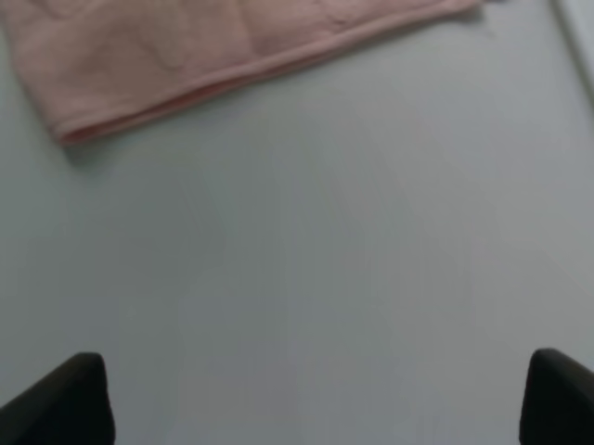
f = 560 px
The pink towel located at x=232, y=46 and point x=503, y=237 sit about 16.1 centimeters from each other.
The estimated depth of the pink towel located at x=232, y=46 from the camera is 27.3 centimeters.
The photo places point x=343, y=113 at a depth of 27.8 centimeters.
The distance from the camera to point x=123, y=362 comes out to 28.4 centimeters.
